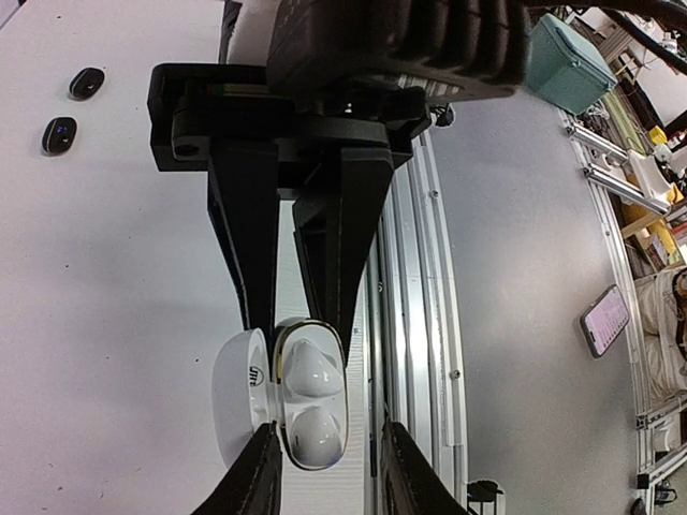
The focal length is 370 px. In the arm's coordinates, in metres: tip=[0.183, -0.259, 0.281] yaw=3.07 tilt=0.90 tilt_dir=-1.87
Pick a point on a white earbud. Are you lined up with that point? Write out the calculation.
White earbud: pixel (311, 376)
Going straight down, the gripper lands at: (327, 438)
Gap right in the image ≈ -0.005 m
Gap up in the image ≈ 0.019 m
Image right, in the arm's axes = (cos(yaw), sin(yaw)) = (cos(3.07), sin(3.07)) = (-0.997, 0.072)
Image up, in the arm's axes = (-sin(yaw), cos(yaw)) = (-0.072, -0.997)
Move = gap right · image right + gap up · image up = -0.005 · (-0.997, 0.072) + 0.019 · (-0.072, -0.997) = (0.004, -0.019) m
Target = tip + move = (0.183, -0.259) + (0.004, -0.019) = (0.187, -0.278) m
Distance to move = √(0.004² + (-0.019)²) = 0.019 m
Lined up (within 0.02 m)? 0.019 < 0.02, so yes
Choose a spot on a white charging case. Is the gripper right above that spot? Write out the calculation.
White charging case: pixel (304, 396)
Going straight down, the gripper lands at: (327, 438)
Gap right in the image ≈ -0.007 m
Gap up in the image ≈ 0.013 m
Image right, in the arm's axes = (cos(yaw), sin(yaw)) = (cos(3.07), sin(3.07)) = (-0.997, 0.072)
Image up, in the arm's axes = (-sin(yaw), cos(yaw)) = (-0.072, -0.997)
Move = gap right · image right + gap up · image up = -0.007 · (-0.997, 0.072) + 0.013 · (-0.072, -0.997) = (0.006, -0.013) m
Target = tip + move = (0.183, -0.259) + (0.006, -0.013) = (0.189, -0.272) m
Distance to move = √(0.006² + (-0.013)²) = 0.014 m
Lined up (within 0.02 m)? 0.014 < 0.02, so yes
